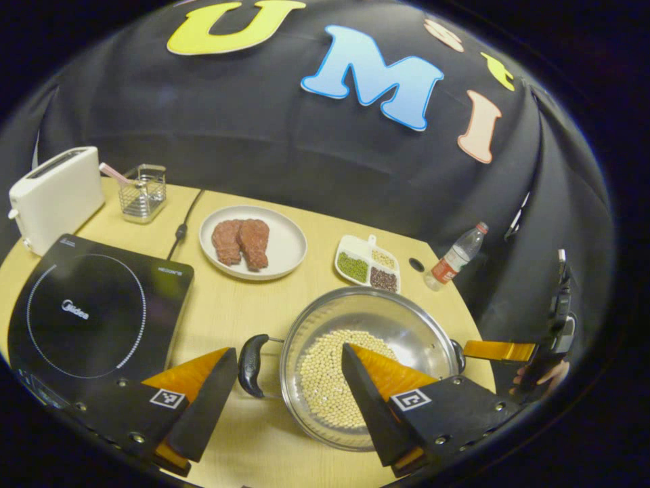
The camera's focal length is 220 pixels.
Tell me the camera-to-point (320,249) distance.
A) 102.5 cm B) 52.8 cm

B) 52.8 cm

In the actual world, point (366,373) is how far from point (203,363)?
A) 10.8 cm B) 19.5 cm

A) 10.8 cm

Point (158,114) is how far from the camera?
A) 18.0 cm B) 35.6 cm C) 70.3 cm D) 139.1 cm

B) 35.6 cm

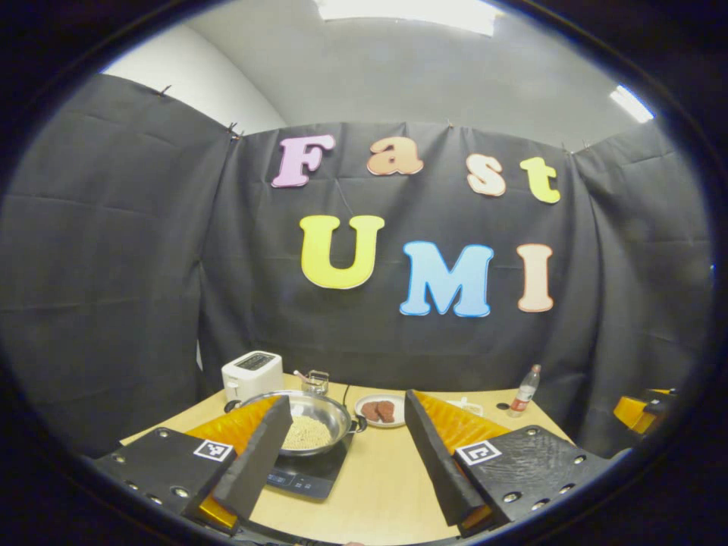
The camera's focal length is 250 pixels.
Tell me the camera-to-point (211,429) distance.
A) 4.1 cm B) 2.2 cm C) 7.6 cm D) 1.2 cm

C) 7.6 cm

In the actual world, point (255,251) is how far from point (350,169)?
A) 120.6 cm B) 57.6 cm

B) 57.6 cm

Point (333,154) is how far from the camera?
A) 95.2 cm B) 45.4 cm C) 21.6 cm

A) 95.2 cm

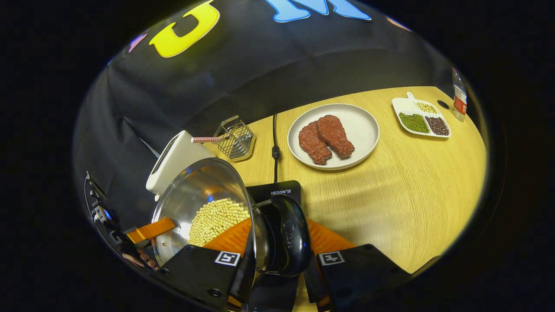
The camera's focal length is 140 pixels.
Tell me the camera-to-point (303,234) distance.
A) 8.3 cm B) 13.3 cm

A) 8.3 cm

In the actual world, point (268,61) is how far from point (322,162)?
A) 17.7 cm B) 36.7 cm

B) 36.7 cm

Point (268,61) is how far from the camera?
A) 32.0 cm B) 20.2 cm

A) 32.0 cm

